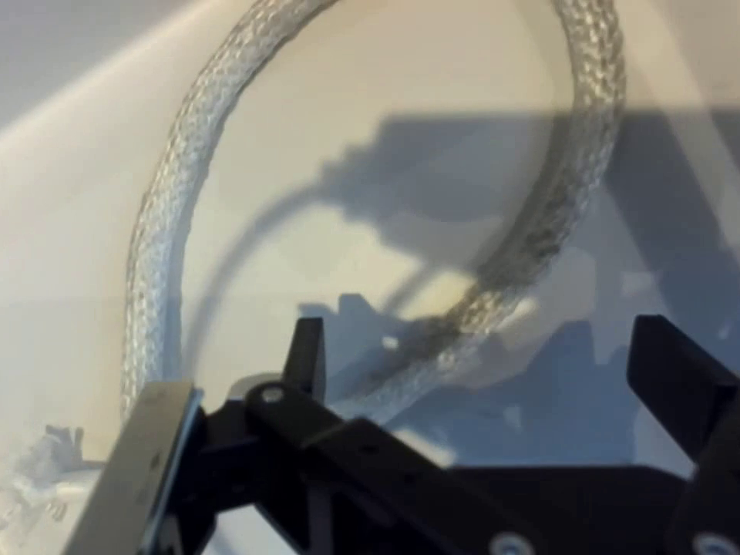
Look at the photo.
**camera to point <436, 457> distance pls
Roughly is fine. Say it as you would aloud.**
Twenty centimetres

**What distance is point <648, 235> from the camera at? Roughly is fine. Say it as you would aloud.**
Eighteen centimetres

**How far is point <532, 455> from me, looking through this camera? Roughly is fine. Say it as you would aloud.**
Twenty centimetres

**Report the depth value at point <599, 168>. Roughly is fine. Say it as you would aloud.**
Eighteen centimetres

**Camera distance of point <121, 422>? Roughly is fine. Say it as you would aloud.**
Twenty-two centimetres

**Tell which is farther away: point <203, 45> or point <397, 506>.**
Point <203, 45>

